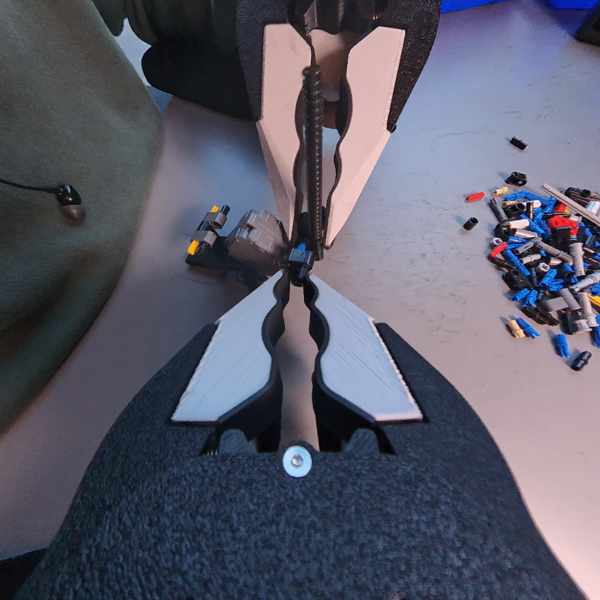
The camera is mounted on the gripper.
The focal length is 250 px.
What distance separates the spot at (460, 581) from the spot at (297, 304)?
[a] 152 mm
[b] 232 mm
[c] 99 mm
a
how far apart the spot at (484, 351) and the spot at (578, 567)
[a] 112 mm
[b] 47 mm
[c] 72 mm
a
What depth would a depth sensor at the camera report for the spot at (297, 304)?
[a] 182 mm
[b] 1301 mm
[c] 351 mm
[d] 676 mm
a
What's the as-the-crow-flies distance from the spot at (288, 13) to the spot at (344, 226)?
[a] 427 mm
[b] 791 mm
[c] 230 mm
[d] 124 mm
d
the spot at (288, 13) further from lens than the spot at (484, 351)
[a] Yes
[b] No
b
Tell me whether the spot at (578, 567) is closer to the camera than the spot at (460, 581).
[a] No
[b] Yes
a
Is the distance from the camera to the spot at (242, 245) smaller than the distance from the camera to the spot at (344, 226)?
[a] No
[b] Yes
b
